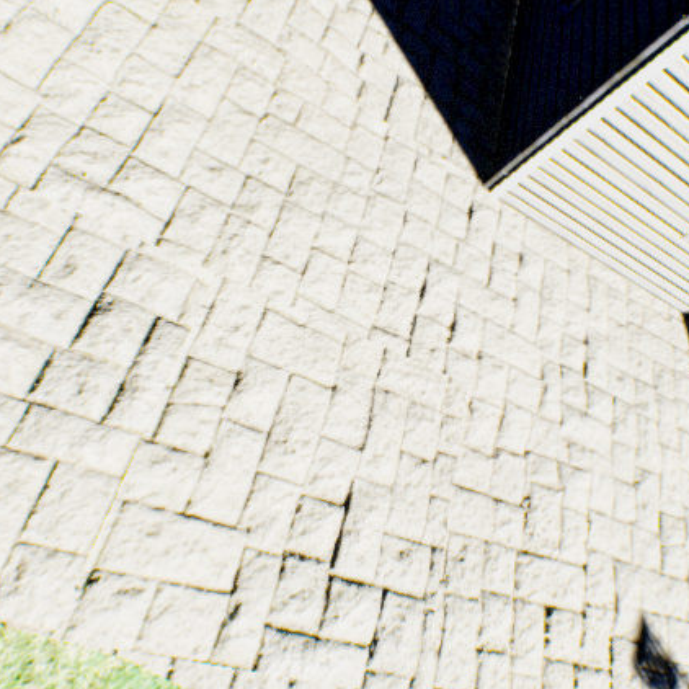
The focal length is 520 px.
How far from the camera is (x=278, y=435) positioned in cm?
408

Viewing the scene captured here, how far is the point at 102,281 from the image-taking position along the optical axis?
3872mm

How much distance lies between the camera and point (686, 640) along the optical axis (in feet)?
17.1

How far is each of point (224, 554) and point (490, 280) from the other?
12.0 ft

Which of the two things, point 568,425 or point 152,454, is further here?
point 568,425

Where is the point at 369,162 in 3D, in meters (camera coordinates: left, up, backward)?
(-0.28, 1.88, -5.26)

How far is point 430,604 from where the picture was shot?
4190mm

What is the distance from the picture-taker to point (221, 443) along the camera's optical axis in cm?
389

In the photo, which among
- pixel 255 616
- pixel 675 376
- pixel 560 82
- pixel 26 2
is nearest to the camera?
pixel 255 616

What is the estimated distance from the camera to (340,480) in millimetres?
4173

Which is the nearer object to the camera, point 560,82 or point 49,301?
point 49,301

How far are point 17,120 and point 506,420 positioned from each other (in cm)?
473

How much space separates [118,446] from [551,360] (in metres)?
4.23

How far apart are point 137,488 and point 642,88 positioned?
5127 millimetres

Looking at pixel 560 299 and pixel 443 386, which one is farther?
pixel 560 299

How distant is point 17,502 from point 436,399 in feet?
10.3

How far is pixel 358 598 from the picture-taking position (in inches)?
157

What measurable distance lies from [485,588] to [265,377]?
2562mm

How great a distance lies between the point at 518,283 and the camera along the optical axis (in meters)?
5.69

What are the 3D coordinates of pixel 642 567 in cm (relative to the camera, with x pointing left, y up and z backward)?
(-310, -230, -525)

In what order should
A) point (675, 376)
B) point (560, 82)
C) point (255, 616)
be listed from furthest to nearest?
point (675, 376), point (560, 82), point (255, 616)

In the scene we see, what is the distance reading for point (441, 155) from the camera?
18.9 ft

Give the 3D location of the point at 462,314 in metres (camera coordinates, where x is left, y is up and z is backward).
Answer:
(-1.22, 0.31, -5.20)
